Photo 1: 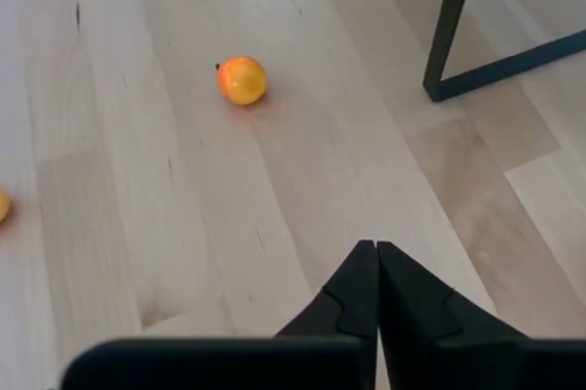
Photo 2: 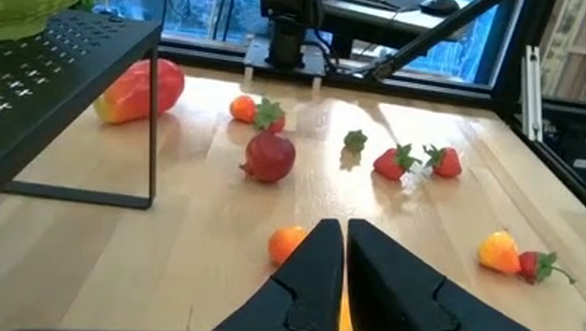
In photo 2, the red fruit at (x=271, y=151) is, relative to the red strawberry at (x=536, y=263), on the left.
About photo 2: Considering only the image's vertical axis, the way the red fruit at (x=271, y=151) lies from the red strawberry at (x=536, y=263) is up.
